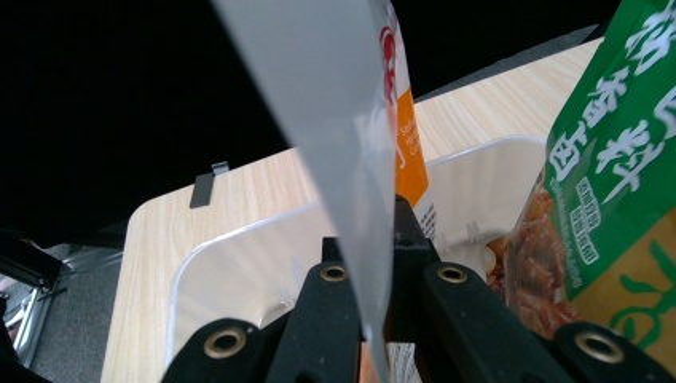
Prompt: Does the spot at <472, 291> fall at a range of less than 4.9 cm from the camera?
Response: Nope

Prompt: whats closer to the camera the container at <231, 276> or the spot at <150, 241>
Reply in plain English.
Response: That's the container at <231, 276>.

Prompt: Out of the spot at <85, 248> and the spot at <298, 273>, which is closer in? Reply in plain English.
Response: The spot at <298, 273>, it seems.

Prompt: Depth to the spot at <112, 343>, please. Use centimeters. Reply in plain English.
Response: 28.7 cm from the camera.

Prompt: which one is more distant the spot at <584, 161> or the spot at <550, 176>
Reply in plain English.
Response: I'd go with the spot at <550, 176>.

